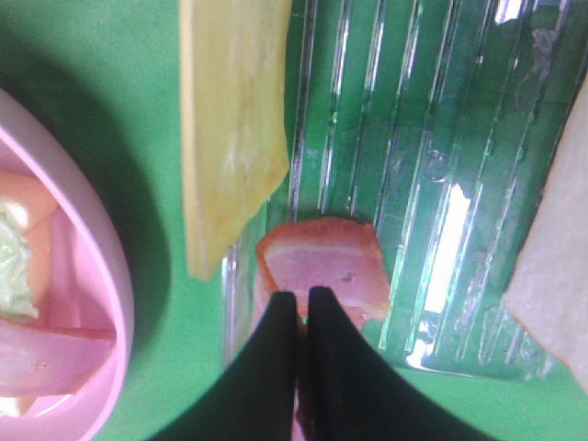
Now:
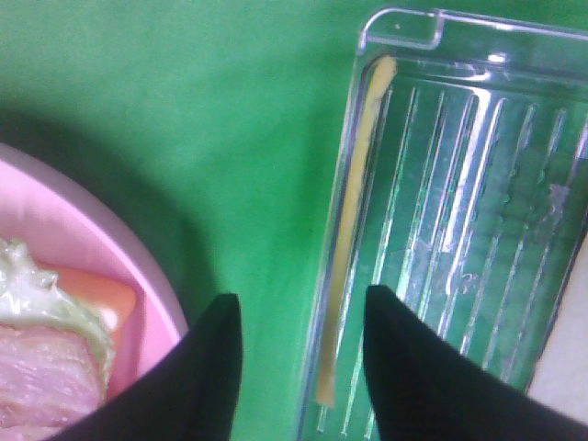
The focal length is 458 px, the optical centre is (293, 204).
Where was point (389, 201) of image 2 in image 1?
[334, 67]
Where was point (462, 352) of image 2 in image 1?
[431, 246]
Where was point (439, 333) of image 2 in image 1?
[404, 227]
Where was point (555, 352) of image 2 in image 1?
[537, 239]
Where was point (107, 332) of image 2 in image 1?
[18, 229]
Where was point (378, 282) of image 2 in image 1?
[329, 169]
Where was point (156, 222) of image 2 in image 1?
[68, 108]
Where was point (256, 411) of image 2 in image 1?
[210, 317]
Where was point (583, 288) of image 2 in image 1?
[571, 158]
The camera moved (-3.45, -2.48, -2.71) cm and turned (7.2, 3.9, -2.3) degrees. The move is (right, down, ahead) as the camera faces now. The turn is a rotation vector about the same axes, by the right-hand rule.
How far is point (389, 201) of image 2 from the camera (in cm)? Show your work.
Same point in image 1: (334, 67)
Lens distortion: small
With the camera's turn undone = (334, 67) rotated by (-7.2, -3.9, 2.3) degrees = (306, 129)
Parallax in x = 306 - 389 = -83 px
Pixels from centre = 306 - 293 = 13 px
Depth = (focal length · move right - pixels from centre · move ahead) / parallax = (458 · (-3.45) - 13 · (-2.71)) / (-83) = (-1580.1 - (-35.23)) / (-83) = -1544.87 / (-83) = 18.6 cm
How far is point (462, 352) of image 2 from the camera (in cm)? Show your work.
Same point in image 1: (431, 246)
Lens distortion: small
With the camera's turn undone = (431, 246) rotated by (-7.2, -3.9, 2.3) degrees = (397, 309)
Parallax in x = 397 - 462 = -65 px
Pixels from centre = 397 - 293 = 104 px
Depth = (focal length · move right - pixels from centre · move ahead) / parallax = (458 · (-3.45) - 104 · (-2.71)) / (-65) = (-1580.1 - (-281.84)) / (-65) = -1298.26 / (-65) = 20.0 cm
